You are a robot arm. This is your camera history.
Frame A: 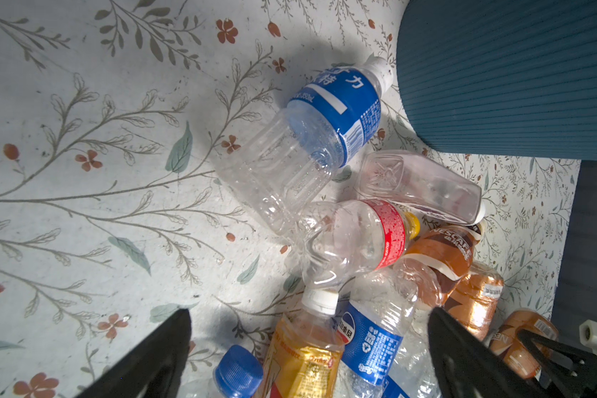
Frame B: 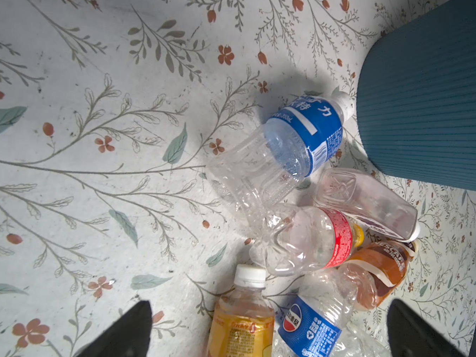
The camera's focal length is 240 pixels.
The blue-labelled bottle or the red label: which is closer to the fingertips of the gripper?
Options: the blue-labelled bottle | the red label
the blue-labelled bottle

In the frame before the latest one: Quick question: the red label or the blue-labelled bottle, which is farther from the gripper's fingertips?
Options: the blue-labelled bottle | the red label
the red label

